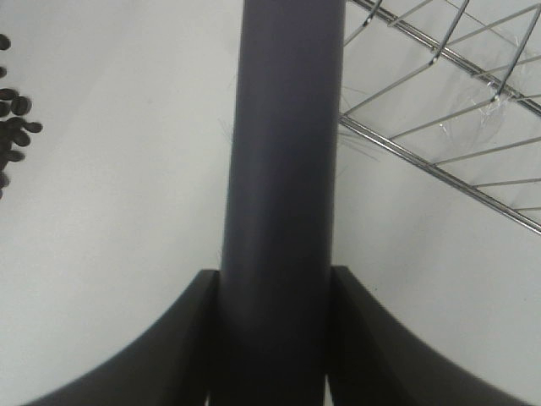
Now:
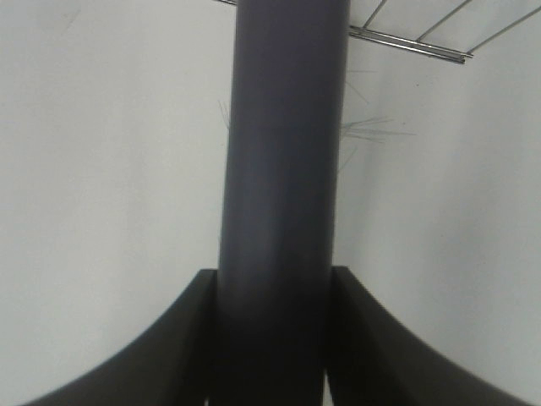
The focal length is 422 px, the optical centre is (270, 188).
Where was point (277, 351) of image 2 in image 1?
moved
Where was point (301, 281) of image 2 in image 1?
moved
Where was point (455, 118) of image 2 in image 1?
out of view
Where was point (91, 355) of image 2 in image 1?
out of view
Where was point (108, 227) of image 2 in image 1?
hidden
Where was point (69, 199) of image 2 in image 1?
hidden
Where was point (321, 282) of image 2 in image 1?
on the gripper
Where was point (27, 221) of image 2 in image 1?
hidden
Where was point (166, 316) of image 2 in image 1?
on the gripper
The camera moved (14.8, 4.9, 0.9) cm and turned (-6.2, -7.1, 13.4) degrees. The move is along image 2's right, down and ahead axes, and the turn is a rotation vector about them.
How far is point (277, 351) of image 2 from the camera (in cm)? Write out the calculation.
Match in image 1: it moved, so can't triangulate
Depth by eye ~ 9.7 cm
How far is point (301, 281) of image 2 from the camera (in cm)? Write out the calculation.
Match in image 1: it moved, so can't triangulate
Depth by eye ~ 9.9 cm
